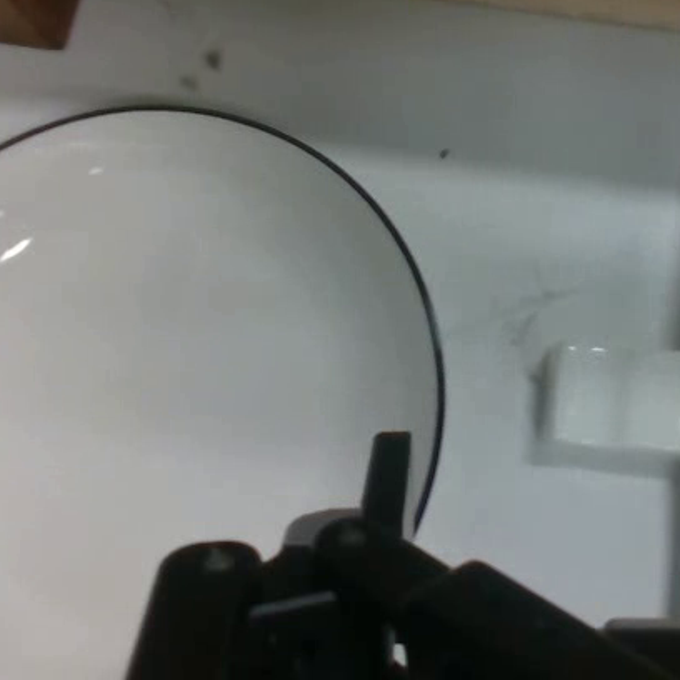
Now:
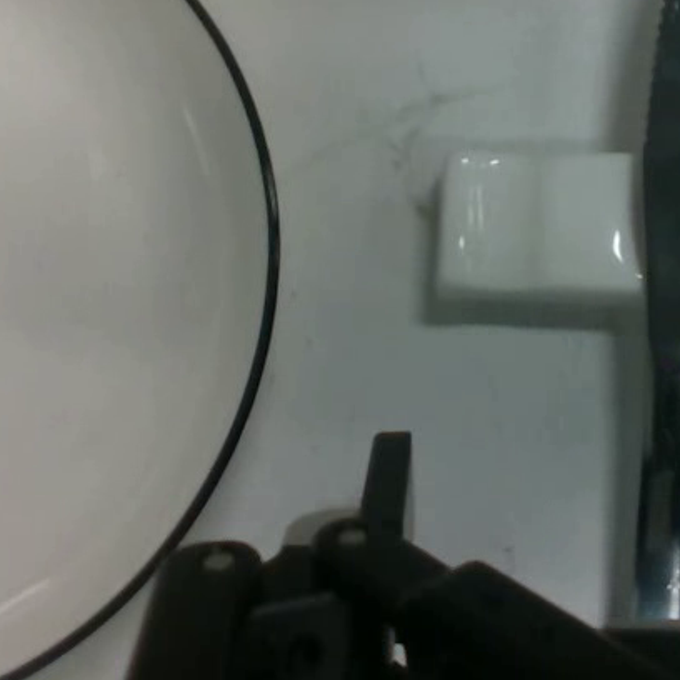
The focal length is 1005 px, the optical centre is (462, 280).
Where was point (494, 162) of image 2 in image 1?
[594, 350]
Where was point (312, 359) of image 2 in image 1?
[448, 484]
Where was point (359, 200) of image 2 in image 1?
[488, 367]
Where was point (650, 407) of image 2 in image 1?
out of view
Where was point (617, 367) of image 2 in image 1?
[675, 508]
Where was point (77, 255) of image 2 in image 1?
[280, 395]
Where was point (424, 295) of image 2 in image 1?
[532, 443]
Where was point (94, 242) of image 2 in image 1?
[293, 385]
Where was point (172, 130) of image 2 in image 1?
[358, 308]
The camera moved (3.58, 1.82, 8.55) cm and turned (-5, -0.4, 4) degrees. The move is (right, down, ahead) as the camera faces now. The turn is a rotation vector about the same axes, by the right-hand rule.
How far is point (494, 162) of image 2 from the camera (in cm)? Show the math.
Same point in image 1: (594, 350)
Lens distortion: small
With the camera's turn undone = (594, 350) rotated by (5, 0.4, -4) degrees = (602, 253)
Disparity in x = 602 - 494 = 108 px
Pixels from centre = 602 - 462 = 140 px
Depth = (focal length * move right - pixels from centre * move ahead) / disparity = (1005 * 3.58 - 140 * 8.55) / 108 = (3597.9 - 1197) / 108 = 2400.9 / 108 = 22.2 cm
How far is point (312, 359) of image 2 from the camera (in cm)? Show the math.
Same point in image 1: (448, 484)
Lens distortion: small
With the camera's turn undone = (448, 484) rotated by (5, 0.4, -4) degrees = (466, 394)
Disparity in x = 466 - 312 = 154 px
Pixels from centre = 466 - 462 = 4 px
Depth = (focal length * move right - pixels from centre * move ahead) / disparity = (1005 * 3.58 - 4 * 8.55) / 154 = (3597.9 - 34.2) / 154 = 3563.7 / 154 = 23.1 cm
